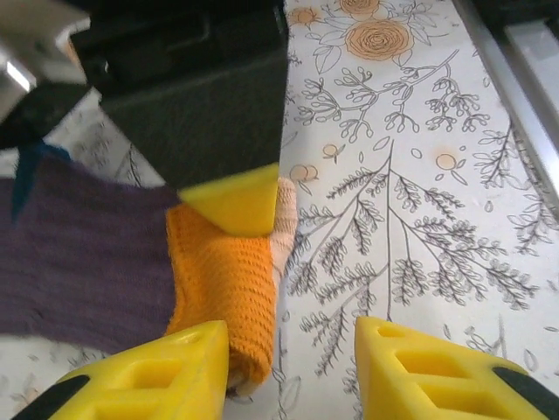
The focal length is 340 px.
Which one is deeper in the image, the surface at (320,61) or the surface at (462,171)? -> surface at (320,61)
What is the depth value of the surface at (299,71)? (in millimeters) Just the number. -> 204
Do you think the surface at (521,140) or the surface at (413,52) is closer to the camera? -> surface at (521,140)
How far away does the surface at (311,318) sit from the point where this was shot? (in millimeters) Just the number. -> 134
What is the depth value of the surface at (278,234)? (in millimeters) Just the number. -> 136
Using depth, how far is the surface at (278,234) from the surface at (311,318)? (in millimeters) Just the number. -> 36
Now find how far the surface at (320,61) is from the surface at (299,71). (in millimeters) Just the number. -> 15
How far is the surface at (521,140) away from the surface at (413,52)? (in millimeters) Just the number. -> 79
